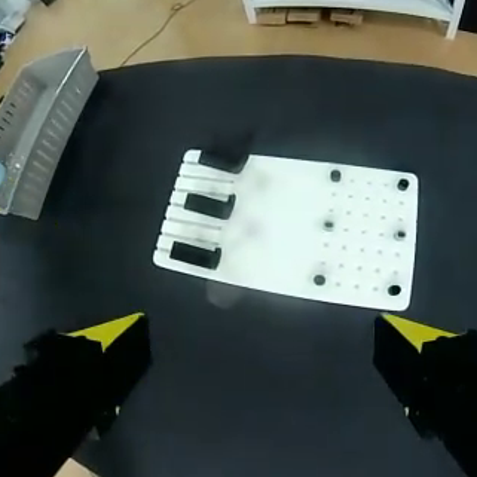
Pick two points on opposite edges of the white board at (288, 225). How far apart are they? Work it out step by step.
Real span ≈ 15.4 cm
Edge pixels: (280, 292), (296, 161)
Span in pixels = sqrt((296 - 280)^2 + (292 - 161)^2) = 132 px
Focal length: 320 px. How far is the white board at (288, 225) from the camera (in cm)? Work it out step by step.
Distance = focal length * real span / span in pixels = 320 * 15.4 / 132 = 37.3 cm
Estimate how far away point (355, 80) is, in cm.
41.0
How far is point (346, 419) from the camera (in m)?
0.270
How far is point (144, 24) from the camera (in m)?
1.810
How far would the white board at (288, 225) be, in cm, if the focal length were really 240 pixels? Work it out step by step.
Distance = focal length * real span / span in pixels = 240 * 15.4 / 132 = 28.0 cm
